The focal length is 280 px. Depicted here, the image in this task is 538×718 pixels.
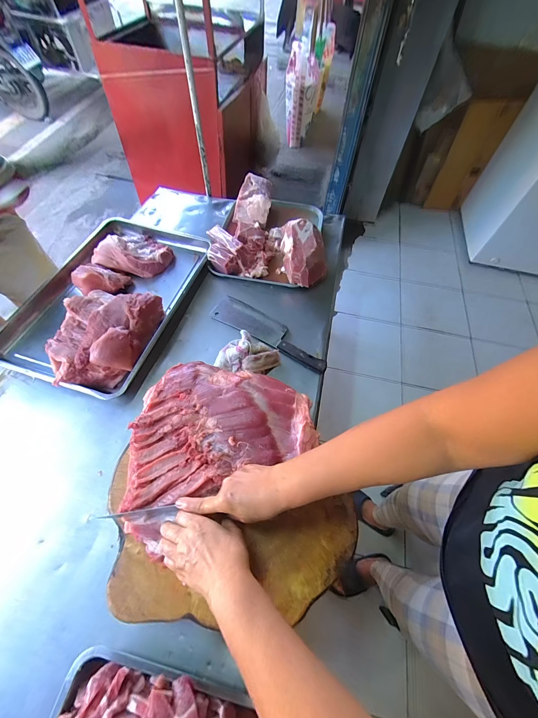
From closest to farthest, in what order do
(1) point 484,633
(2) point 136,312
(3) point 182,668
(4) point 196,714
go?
(1) point 484,633 → (4) point 196,714 → (3) point 182,668 → (2) point 136,312

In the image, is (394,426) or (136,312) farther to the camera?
(136,312)

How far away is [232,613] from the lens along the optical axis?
30.7 cm

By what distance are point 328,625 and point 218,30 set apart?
265.7 centimetres

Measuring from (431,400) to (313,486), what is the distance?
181mm

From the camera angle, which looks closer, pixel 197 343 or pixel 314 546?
pixel 314 546

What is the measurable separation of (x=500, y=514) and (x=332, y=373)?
3.863 feet

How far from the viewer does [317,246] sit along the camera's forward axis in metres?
0.85

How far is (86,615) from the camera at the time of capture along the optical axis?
1.526ft

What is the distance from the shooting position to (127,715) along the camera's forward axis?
0.38 metres

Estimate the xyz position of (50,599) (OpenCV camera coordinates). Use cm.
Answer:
(-37.1, 40.7, 47.9)

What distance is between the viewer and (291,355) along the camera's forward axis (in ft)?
2.39

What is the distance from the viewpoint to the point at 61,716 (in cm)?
38.0

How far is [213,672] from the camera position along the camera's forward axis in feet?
1.44

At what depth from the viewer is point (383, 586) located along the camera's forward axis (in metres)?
0.84

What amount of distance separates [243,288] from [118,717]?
850mm

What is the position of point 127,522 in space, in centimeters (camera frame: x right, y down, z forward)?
(-22.9, 26.4, 45.6)

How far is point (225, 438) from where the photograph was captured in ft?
1.61

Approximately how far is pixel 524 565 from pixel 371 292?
1.72 metres

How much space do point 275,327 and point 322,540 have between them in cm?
51.0

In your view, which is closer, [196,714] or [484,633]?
[484,633]

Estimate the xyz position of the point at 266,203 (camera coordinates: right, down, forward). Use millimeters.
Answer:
(-9, -514, 933)

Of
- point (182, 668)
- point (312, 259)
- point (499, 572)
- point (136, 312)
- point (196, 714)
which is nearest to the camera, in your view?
point (499, 572)
